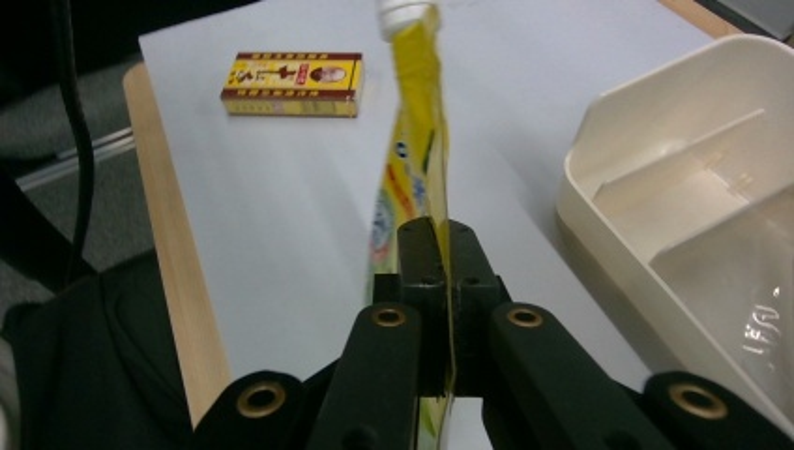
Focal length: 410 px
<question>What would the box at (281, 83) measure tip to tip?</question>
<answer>roughly 121 millimetres</answer>
